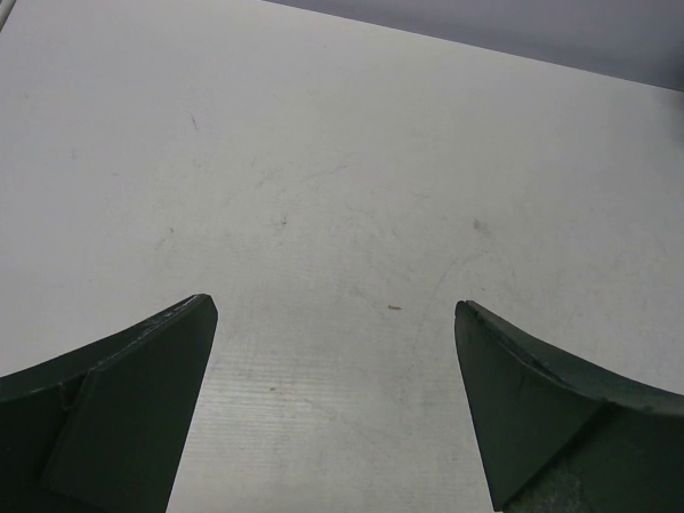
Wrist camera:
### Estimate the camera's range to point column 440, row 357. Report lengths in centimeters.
~38.3 centimeters

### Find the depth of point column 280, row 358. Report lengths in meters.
~0.357 meters

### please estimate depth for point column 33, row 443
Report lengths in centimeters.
~6.7 centimeters

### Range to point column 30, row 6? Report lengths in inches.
~17.6 inches

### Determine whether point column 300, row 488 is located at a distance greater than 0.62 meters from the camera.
no

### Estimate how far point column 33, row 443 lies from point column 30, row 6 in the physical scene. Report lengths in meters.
~0.541 meters

